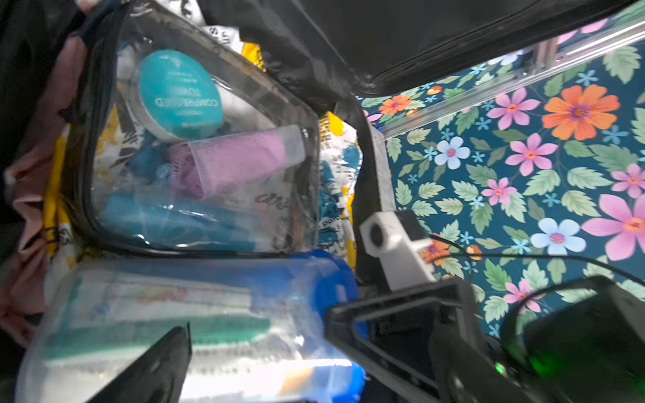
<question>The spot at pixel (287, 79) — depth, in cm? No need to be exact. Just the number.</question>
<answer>31</answer>
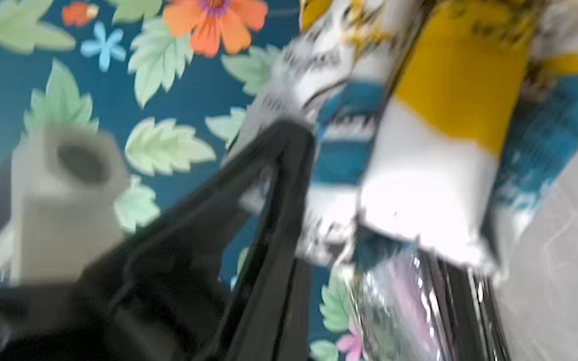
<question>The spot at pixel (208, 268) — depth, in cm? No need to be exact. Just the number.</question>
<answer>18</answer>
